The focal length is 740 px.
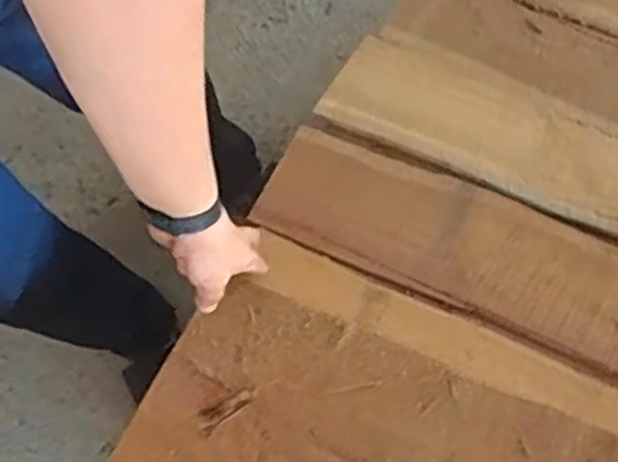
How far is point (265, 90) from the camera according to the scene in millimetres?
1403

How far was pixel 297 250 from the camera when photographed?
0.772 metres

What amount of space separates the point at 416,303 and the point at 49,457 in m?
0.698

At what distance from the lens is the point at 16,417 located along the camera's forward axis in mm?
1195

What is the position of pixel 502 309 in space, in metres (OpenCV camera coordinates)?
(0.197, 0.080, 0.728)

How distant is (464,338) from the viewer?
0.716 metres

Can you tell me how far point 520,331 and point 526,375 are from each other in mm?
47

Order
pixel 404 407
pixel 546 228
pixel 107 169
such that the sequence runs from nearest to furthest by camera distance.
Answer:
pixel 404 407, pixel 546 228, pixel 107 169

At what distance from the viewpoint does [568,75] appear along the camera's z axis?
2.768ft

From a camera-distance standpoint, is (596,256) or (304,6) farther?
(304,6)

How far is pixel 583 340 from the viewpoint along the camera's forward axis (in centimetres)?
70.1

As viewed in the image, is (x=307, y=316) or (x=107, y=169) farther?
(x=107, y=169)

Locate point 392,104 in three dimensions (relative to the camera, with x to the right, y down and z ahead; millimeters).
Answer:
(98, -146, 845)

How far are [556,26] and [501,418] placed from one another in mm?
493

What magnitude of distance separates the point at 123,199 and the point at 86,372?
0.320 m

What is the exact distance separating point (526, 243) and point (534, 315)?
0.078 metres

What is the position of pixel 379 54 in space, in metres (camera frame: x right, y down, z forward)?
(0.086, -0.210, 0.873)

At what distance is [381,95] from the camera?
33.39 inches

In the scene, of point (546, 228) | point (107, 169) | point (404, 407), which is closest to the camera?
point (404, 407)

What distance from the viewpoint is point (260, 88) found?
4.613 ft

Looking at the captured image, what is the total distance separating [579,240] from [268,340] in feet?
1.100

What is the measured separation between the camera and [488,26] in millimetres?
894
